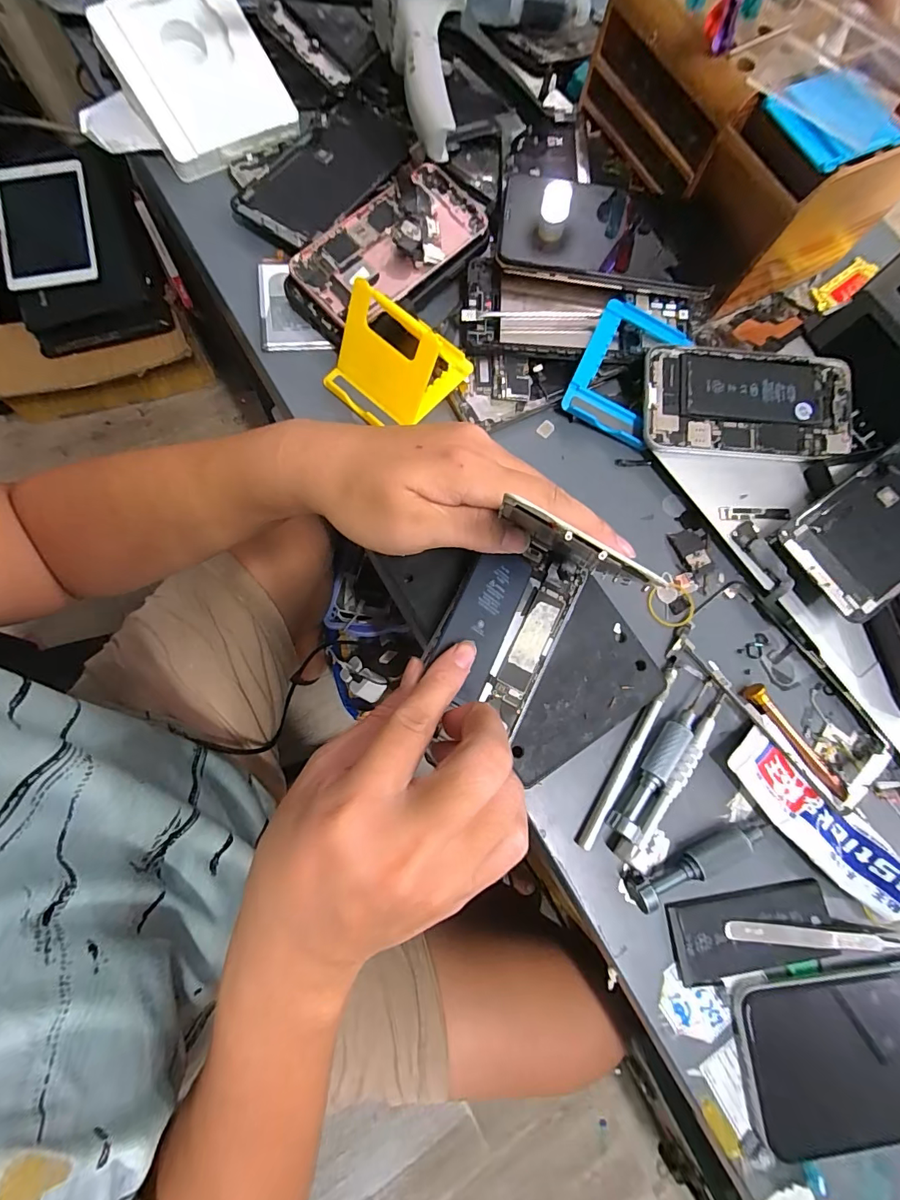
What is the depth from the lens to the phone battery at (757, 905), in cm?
25.5
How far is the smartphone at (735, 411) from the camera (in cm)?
31.8
